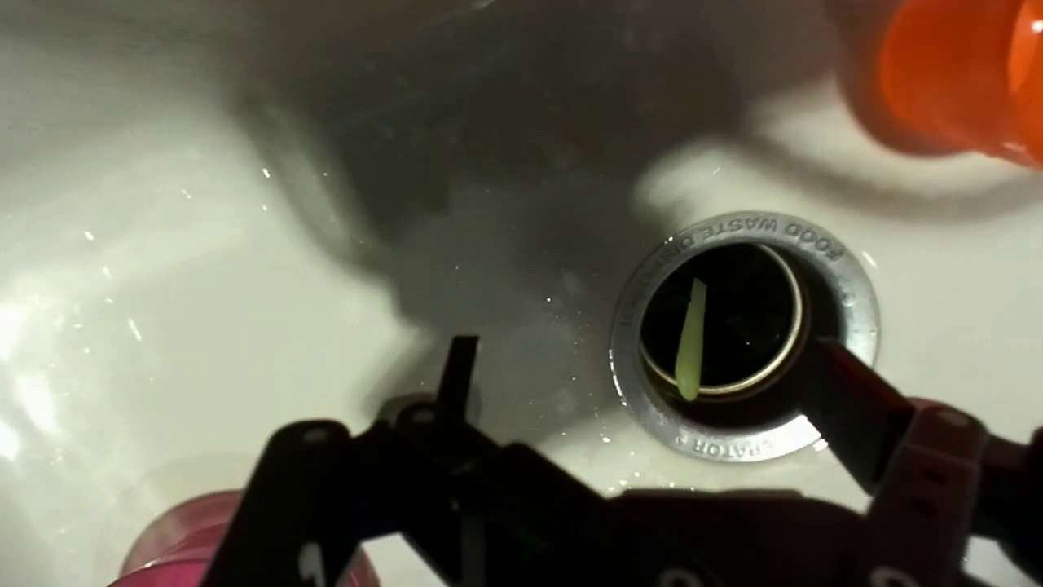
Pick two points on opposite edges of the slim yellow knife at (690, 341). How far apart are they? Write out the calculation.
True size ≈ 5.6 cm
Endpoints: (686, 400), (695, 278)
Size in the image = √((695 - 686)² + (400 - 278)²) = 122 px
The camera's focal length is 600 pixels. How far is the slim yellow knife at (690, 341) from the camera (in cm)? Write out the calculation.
Depth = focal length × true size / size in the image = 600 × 5.6 / 122 = 27.5 cm
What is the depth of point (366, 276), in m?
0.247
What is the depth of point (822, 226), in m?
0.243
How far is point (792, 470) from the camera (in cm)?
27.0
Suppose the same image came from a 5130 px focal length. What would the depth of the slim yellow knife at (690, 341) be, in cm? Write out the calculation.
Depth = focal length × true size / size in the image = 5130 × 5.6 / 122 = 235.5 cm
